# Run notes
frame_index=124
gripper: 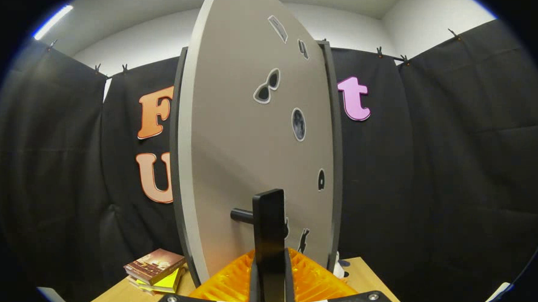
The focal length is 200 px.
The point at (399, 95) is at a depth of 0.90 m.
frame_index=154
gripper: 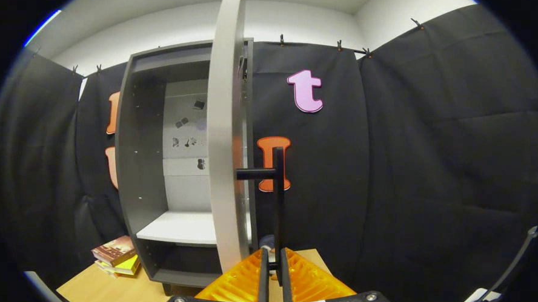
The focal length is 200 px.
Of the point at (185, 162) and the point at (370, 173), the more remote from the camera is the point at (370, 173).
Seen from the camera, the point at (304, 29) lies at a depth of 1.12 m.
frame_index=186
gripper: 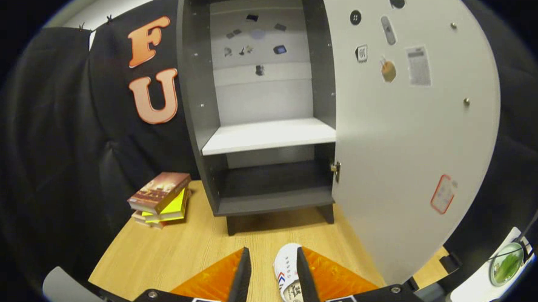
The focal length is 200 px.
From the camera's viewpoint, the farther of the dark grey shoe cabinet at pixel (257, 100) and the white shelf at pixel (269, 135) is the dark grey shoe cabinet.
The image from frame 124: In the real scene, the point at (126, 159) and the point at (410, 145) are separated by 1.53 m, point to point.
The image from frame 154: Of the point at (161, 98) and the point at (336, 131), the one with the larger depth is the point at (336, 131).
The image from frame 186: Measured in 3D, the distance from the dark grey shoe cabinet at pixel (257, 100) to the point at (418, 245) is 0.65 m.
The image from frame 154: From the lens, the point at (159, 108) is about 0.67 m away.
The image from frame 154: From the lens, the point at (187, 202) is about 0.71 m away.
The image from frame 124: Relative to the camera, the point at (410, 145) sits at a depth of 0.88 m.
